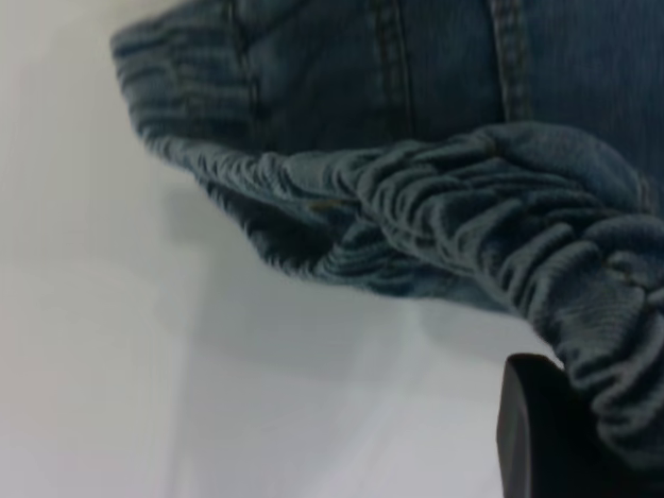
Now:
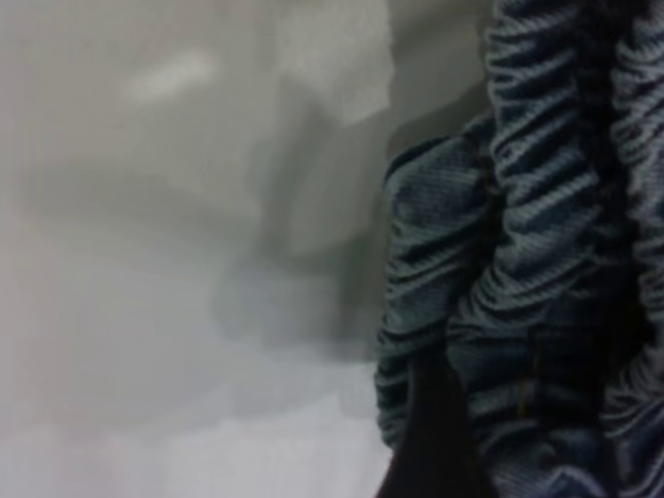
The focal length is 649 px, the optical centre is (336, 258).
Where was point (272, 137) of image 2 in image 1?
out of view
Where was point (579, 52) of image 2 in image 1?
out of view
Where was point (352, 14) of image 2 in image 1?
out of view
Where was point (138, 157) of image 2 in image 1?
out of view
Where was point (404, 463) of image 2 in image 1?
on the gripper
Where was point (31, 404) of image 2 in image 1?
out of view
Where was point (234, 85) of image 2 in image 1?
out of view
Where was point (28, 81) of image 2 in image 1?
out of view
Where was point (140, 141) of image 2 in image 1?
out of view
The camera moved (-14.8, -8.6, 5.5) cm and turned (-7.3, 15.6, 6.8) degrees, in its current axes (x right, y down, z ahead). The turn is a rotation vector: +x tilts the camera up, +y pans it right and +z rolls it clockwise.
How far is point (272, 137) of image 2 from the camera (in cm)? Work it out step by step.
In image 1: out of view, so can't triangulate
Estimated depth: about 12.9 cm
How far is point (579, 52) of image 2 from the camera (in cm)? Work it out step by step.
In image 1: out of view, so can't triangulate
Estimated depth: about 11.8 cm
